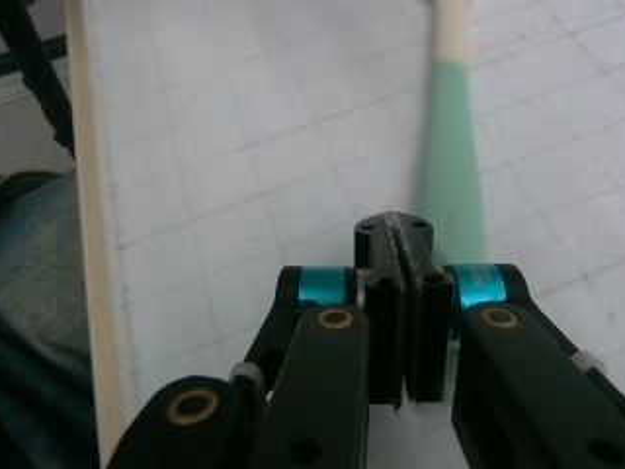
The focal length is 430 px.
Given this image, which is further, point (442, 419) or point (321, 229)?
point (321, 229)

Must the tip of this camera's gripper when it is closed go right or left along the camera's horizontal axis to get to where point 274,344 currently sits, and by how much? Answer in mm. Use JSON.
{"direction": "left", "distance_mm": 25}

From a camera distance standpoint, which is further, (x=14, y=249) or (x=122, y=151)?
(x=14, y=249)

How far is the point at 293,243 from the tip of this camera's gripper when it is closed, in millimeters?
27

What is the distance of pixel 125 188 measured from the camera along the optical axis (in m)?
0.145

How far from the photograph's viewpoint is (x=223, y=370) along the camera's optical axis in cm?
11.1

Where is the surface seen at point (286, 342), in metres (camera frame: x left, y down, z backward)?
(0.005, 0.020, -0.077)

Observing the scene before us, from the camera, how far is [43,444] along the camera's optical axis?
7.58 inches

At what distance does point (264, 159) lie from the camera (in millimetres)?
140

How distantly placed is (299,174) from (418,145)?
0.039 meters

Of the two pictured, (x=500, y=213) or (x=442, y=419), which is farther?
(x=500, y=213)

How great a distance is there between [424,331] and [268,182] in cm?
7.6

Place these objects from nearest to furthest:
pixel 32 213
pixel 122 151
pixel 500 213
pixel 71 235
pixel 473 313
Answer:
pixel 473 313 < pixel 500 213 < pixel 122 151 < pixel 71 235 < pixel 32 213

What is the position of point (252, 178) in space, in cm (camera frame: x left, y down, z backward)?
(1.9, -1.8, -13.7)

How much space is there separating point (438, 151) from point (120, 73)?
5.05 inches

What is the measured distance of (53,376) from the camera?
0.224 m

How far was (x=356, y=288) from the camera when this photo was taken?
84 mm

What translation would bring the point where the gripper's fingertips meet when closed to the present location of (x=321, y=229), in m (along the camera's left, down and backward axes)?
(0.015, -0.010, -0.013)

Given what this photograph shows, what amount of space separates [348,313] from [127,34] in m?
0.170

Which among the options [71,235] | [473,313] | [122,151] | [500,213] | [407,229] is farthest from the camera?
[71,235]

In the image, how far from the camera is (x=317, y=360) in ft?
0.200

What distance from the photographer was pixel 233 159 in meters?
0.142

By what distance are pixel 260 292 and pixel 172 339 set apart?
0.087 feet

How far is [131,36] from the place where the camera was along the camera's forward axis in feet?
0.597

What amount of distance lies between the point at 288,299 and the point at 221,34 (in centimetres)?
13.1

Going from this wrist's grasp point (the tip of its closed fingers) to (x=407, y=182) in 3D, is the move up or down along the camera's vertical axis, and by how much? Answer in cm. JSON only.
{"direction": "up", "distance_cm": 2.4}

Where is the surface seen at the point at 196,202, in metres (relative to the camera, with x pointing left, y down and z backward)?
(0.036, -0.010, -0.137)
